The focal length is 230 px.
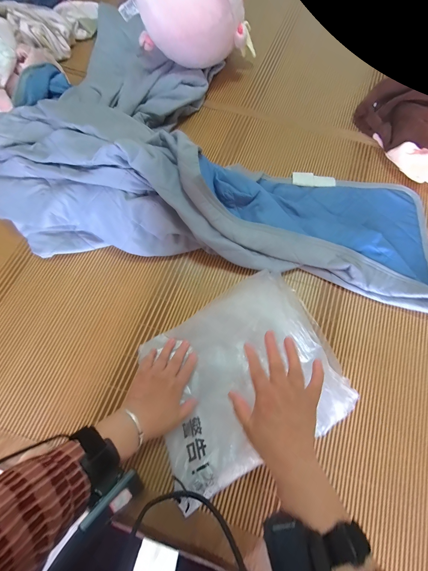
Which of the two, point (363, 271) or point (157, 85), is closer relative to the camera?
point (363, 271)

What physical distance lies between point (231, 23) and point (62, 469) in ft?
2.932

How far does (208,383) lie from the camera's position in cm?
42.0

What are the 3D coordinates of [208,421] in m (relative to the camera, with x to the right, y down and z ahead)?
(-0.006, 0.222, 0.391)

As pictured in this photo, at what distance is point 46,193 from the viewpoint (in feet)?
1.624

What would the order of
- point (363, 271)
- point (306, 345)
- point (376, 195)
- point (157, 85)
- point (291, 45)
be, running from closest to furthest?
point (306, 345) → point (363, 271) → point (376, 195) → point (157, 85) → point (291, 45)

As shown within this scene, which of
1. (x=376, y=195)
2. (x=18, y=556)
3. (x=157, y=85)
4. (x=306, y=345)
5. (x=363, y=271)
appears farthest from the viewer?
(x=157, y=85)

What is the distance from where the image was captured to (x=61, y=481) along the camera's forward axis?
26.1cm

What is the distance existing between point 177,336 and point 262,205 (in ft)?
1.032

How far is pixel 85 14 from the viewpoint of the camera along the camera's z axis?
71.6cm

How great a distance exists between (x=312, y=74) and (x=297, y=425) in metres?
0.868

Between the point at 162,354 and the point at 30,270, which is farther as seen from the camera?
the point at 30,270

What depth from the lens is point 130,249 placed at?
489 millimetres

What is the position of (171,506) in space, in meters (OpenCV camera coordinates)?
(-0.065, 0.353, 0.389)

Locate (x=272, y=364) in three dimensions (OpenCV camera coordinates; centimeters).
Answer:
(8.0, 10.6, 31.3)

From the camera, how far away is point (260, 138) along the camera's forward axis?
590 millimetres

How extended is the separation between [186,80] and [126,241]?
18.29 inches

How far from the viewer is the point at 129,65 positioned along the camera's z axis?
60.9 cm

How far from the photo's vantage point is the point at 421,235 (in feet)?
1.556

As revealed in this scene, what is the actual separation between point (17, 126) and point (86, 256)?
1.002 ft

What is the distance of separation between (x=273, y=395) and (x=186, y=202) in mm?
339

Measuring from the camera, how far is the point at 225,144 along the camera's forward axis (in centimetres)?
59.1

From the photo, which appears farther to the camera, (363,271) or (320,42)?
(320,42)
